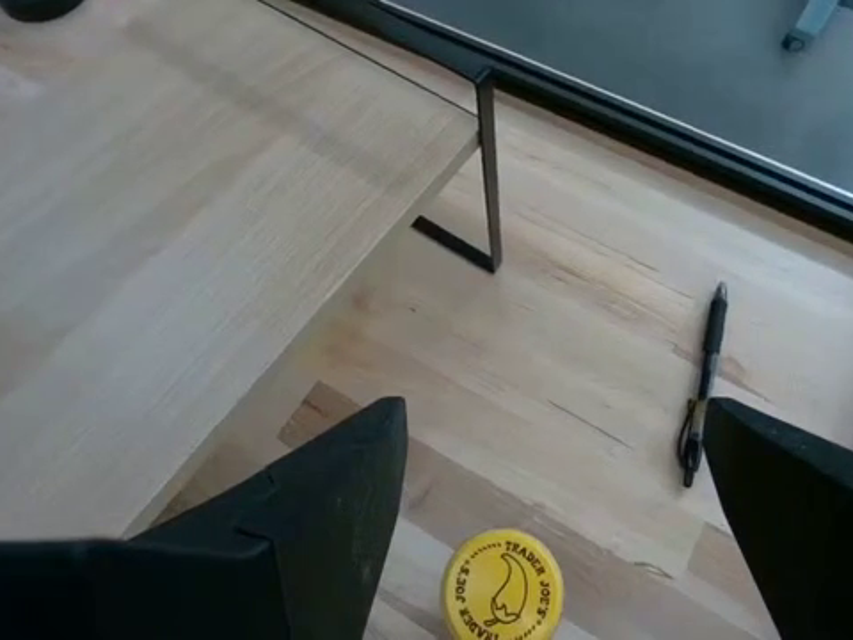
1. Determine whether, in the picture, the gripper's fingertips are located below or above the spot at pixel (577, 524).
above
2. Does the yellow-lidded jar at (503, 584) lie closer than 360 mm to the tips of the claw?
yes
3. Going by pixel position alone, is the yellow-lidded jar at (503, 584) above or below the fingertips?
below
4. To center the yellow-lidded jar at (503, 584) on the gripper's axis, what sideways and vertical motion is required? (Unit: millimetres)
left: 12 mm, then down: 121 mm
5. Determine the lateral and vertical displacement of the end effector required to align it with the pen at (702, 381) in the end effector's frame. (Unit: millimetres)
right: 115 mm, then down: 109 mm
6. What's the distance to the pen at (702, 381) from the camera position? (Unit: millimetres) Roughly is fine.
370 mm
